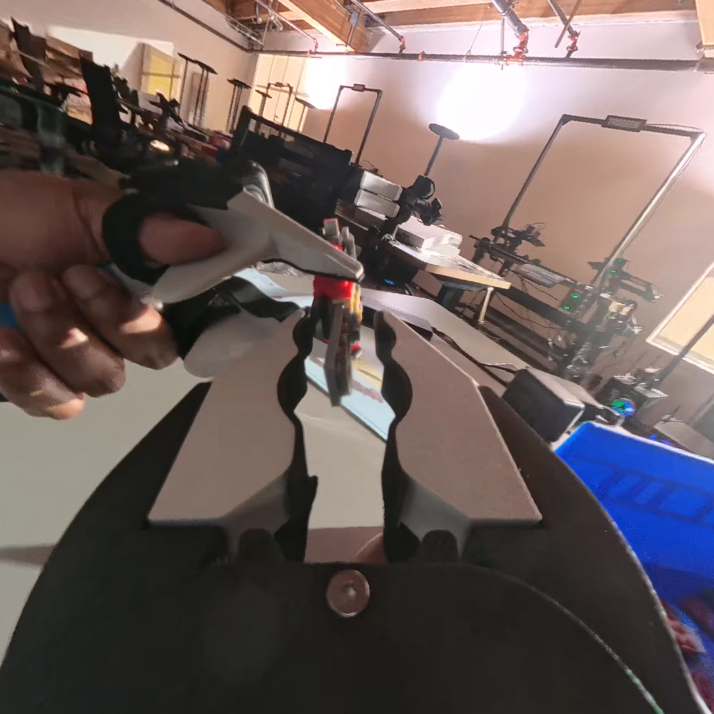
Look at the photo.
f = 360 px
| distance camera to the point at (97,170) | 320.4 centimeters |
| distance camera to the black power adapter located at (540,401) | 42.2 centimeters |
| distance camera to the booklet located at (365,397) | 36.4 centimeters |
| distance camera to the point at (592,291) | 240.5 centimeters |
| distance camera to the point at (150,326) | 15.8 centimeters |
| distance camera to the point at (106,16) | 476.0 centimeters |
